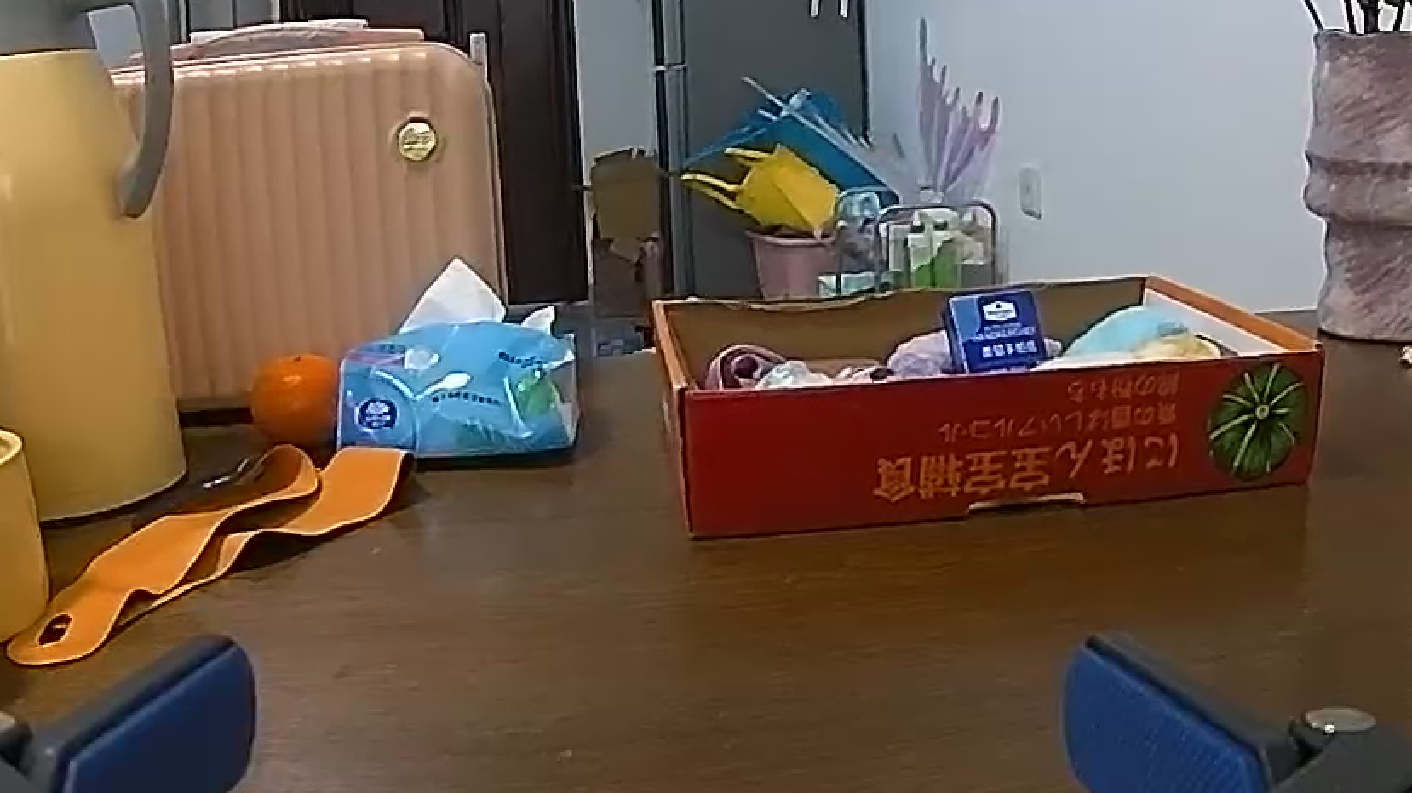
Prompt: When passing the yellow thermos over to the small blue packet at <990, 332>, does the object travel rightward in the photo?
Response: Yes.

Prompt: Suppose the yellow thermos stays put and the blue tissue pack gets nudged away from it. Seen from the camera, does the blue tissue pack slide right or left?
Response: Right.

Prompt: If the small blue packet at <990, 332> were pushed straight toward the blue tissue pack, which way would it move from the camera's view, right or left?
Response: Left.

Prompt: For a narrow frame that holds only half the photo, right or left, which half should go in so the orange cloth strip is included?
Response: Left.

